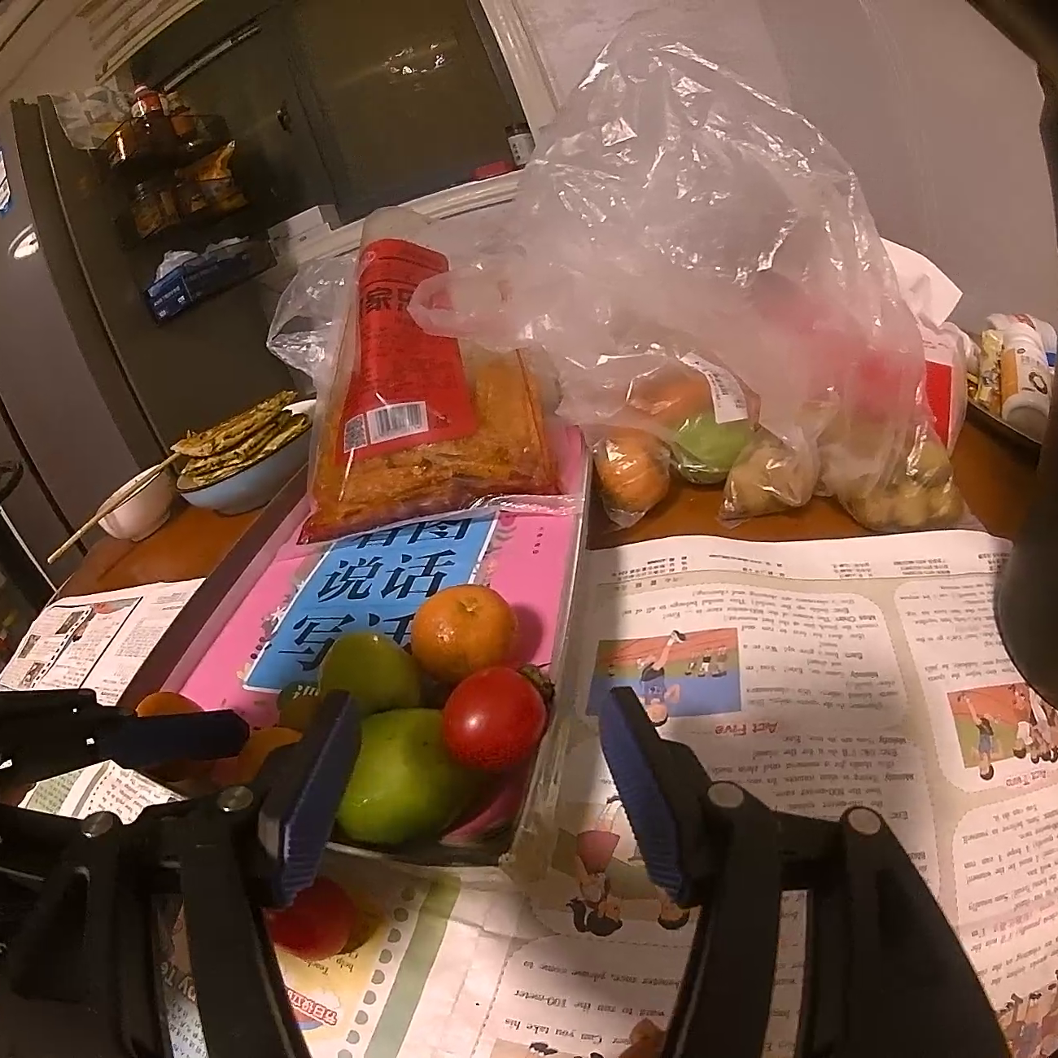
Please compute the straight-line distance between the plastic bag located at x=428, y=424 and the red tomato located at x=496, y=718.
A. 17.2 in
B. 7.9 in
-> B
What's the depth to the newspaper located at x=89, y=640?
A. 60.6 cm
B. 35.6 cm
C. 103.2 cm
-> B
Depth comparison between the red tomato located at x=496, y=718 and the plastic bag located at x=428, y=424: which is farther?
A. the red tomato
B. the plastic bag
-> B
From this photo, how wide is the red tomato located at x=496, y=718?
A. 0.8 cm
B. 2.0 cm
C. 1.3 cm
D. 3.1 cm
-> D
